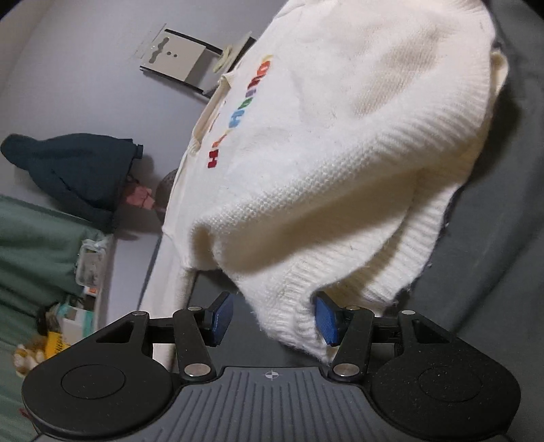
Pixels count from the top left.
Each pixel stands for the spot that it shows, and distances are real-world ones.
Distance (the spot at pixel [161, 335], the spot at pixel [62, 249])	58.0 inches
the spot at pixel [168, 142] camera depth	64.3 inches
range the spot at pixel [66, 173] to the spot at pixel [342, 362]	60.3 inches
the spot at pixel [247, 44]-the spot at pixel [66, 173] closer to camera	the spot at pixel [66, 173]
